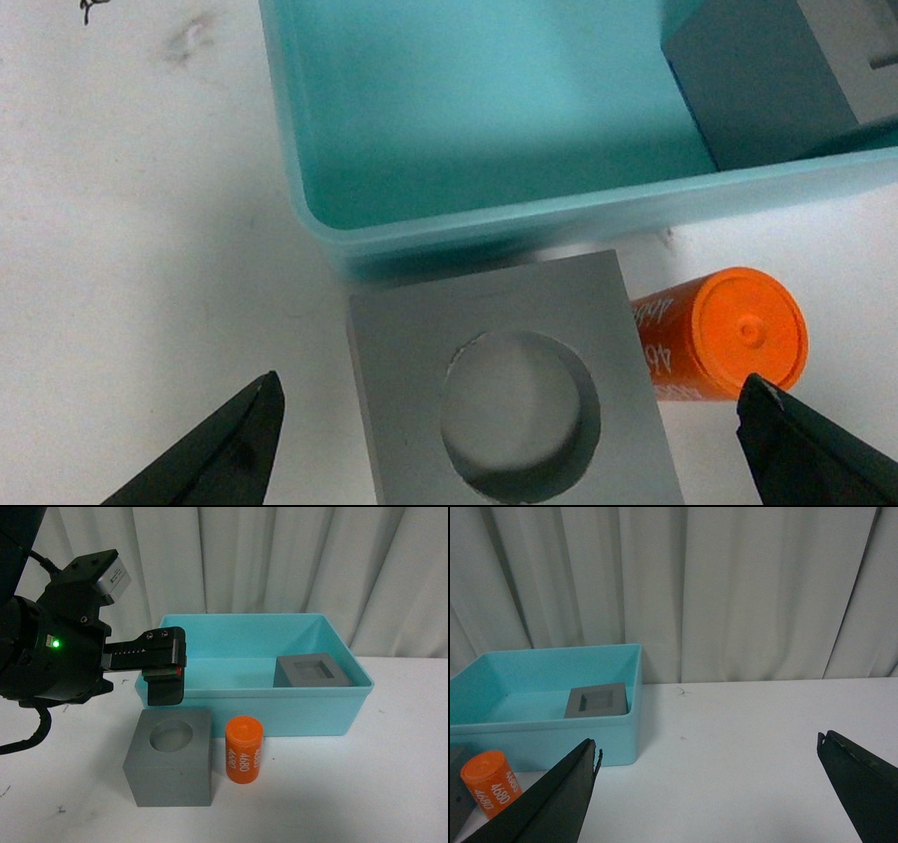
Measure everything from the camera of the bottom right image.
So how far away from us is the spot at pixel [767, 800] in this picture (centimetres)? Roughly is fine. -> 37 centimetres
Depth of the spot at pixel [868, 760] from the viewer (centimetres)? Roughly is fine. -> 8 centimetres
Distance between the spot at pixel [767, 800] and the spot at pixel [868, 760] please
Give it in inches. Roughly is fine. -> 13 inches
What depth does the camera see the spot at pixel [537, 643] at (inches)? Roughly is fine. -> 23 inches
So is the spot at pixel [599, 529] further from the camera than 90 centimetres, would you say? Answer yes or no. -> no
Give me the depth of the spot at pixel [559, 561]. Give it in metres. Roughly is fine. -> 0.49 metres
